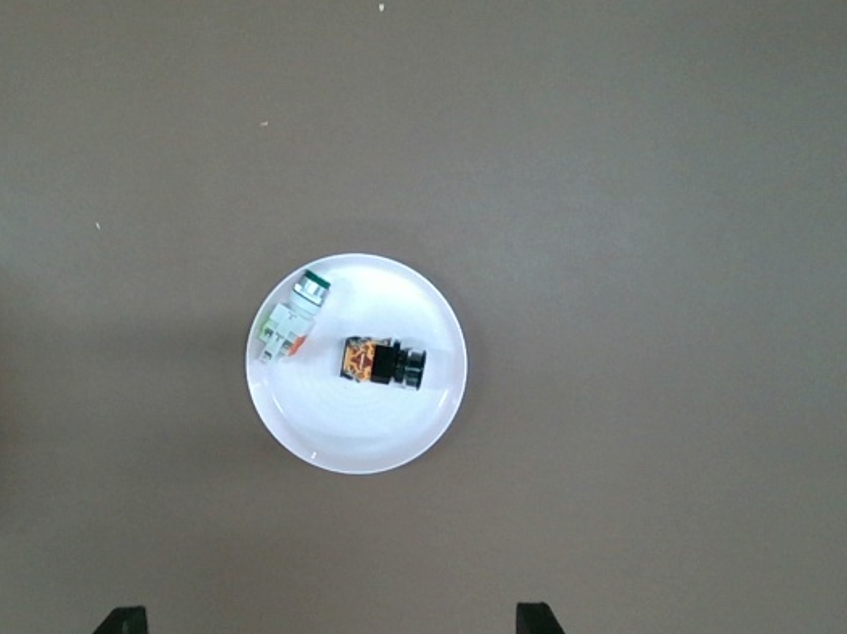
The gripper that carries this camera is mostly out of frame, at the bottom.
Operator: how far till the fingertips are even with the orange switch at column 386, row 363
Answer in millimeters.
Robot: Approx. 346 mm
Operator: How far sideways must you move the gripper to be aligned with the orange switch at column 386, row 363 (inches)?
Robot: 1.0 in right
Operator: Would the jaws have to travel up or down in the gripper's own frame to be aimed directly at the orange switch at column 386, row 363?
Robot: Up
